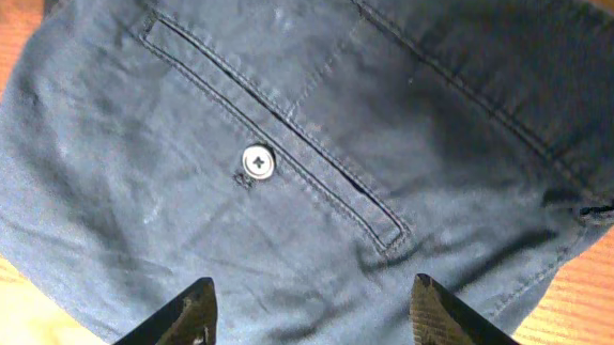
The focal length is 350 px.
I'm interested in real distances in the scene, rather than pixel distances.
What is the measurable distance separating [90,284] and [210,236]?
0.09 m

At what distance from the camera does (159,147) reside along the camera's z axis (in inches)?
7.55

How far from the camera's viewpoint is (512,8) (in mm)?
137

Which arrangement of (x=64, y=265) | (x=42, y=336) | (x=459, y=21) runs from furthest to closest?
1. (x=42, y=336)
2. (x=64, y=265)
3. (x=459, y=21)

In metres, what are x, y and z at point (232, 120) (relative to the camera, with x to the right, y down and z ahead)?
(-0.038, -0.027, 0.178)

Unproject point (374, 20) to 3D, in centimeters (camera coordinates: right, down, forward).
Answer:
(3.0, -6.6, 15.2)

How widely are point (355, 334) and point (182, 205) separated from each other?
117 mm

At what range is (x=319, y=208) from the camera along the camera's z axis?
0.564ft

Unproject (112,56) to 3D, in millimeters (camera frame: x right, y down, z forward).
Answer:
(-105, -63, 189)

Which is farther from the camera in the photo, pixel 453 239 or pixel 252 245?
pixel 252 245

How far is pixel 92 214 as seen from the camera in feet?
0.68

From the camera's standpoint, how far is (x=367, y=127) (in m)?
0.16

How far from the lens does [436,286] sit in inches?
3.31

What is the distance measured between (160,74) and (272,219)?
0.10m

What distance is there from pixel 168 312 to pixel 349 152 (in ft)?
0.36

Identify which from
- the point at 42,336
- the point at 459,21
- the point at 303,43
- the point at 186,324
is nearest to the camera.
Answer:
the point at 186,324

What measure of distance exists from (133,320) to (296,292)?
4.50 inches

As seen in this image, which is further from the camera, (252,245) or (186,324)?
(252,245)

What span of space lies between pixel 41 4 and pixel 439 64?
22.5cm

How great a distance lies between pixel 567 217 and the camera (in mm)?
142

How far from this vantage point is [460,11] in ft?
0.46

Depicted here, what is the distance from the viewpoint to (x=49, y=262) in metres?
0.22

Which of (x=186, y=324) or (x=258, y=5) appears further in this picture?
(x=258, y=5)
